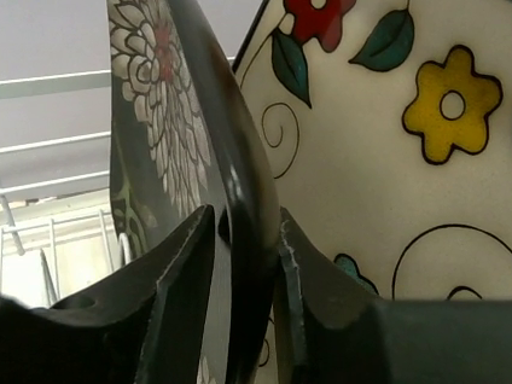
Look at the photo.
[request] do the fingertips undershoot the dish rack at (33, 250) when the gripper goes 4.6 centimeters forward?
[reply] Yep
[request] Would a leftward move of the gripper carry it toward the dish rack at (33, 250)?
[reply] Yep
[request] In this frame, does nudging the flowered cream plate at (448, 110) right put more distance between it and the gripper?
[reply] Yep
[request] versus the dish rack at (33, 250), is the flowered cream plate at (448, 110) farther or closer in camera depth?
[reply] Closer
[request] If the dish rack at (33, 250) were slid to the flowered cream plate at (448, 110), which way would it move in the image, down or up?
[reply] Up
